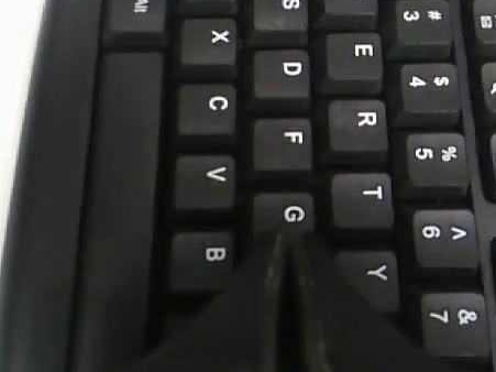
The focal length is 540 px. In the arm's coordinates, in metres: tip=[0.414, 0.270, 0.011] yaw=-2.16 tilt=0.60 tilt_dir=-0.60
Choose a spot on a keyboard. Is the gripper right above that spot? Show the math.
Keyboard: pixel (341, 74)
Spot straight below the gripper: (286, 300)
Gap right in the picture ≈ 0.014 m
Gap up in the picture ≈ 0.056 m
Picture right, in the arm's axes = (cos(yaw), sin(yaw)) = (cos(-2.16), sin(-2.16)) = (-0.556, -0.831)
Picture up, in the arm's axes = (-sin(yaw), cos(yaw)) = (0.831, -0.556)
Move = gap right × picture right + gap up × picture up = 0.014 × (-0.556, -0.831) + 0.056 × (0.831, -0.556) = (0.039, -0.043) m
New position = tip + move = (0.414, 0.270) + (0.039, -0.043) = (0.453, 0.227) m
Length of the move = √(0.039² + (-0.043)²) = 0.058 m
Lined up (within 0.02 m)? 0.058 ≥ 0.02, so no
